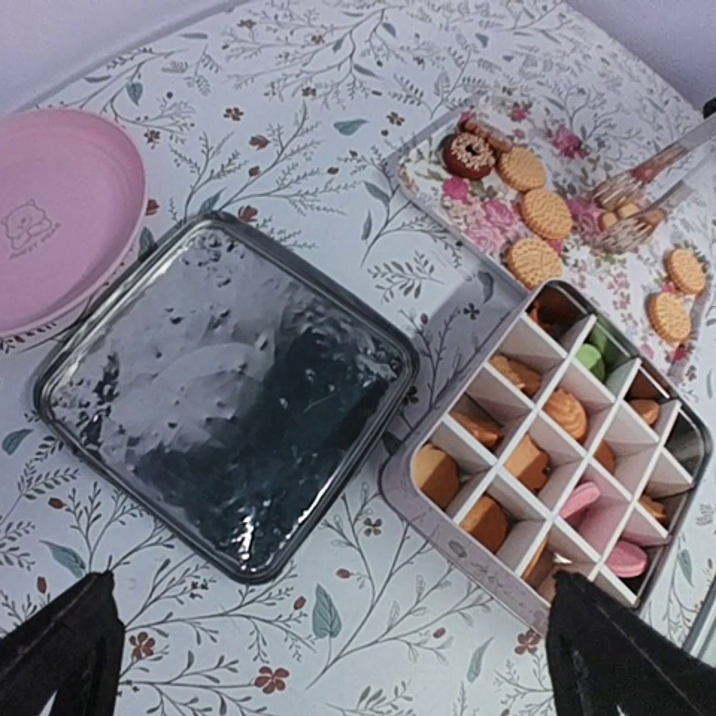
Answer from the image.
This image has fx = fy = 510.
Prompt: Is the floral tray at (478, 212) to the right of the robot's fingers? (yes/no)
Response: Yes.

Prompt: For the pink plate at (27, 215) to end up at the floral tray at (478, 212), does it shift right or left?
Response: right

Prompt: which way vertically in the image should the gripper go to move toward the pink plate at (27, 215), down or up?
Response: up

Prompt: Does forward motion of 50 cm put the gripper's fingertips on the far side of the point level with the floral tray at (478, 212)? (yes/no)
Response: Yes.

